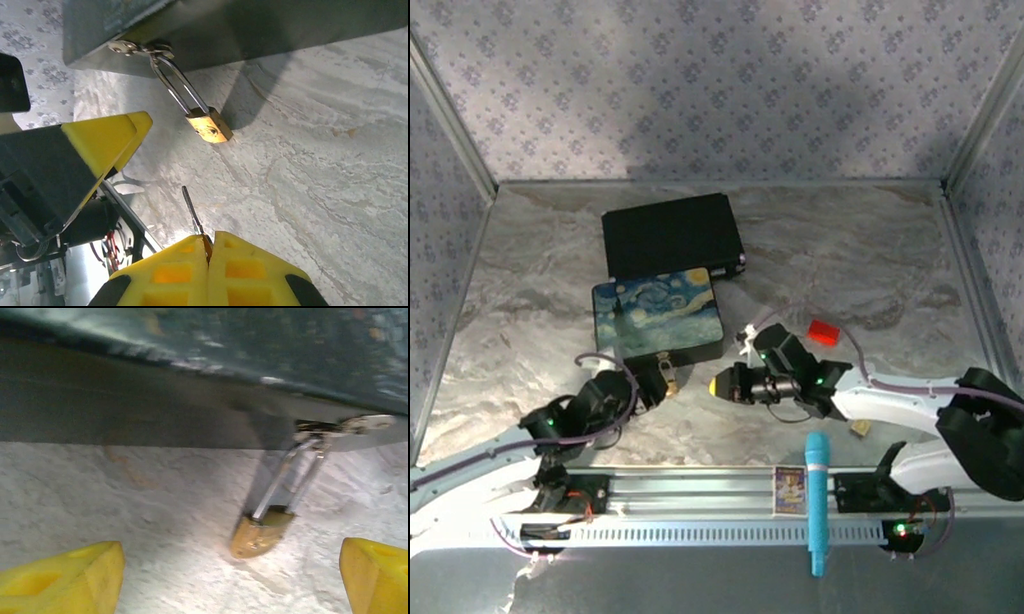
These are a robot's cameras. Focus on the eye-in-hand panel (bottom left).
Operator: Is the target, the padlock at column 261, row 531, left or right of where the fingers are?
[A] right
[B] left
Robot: [A] right
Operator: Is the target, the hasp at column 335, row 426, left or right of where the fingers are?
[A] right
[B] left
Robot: [A] right
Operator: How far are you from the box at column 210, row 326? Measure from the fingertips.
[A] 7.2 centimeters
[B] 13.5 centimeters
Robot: [A] 7.2 centimeters
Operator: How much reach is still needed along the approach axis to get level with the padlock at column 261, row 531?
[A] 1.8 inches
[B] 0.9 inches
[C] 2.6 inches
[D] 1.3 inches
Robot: [D] 1.3 inches
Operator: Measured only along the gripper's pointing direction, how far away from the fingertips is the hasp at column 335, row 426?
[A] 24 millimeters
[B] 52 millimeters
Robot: [A] 24 millimeters
